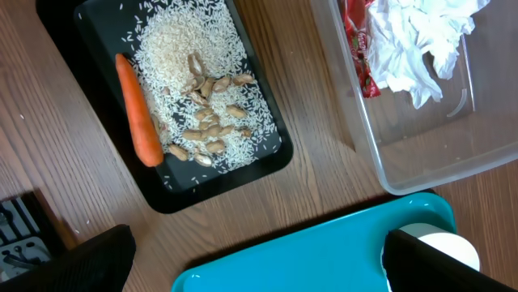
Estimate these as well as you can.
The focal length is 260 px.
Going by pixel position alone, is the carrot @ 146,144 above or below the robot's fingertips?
Above.
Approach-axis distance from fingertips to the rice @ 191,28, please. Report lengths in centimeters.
25.5 cm.
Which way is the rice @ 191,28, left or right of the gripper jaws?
Left.
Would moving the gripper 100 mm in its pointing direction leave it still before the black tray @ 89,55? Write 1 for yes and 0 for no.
1
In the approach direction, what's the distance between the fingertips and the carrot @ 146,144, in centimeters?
20.8 cm.
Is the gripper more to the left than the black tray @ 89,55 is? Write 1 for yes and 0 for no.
0
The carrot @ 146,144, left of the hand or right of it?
Left.
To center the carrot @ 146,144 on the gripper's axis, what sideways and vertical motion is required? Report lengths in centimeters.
Left: 13.4 cm, down: 6.2 cm.
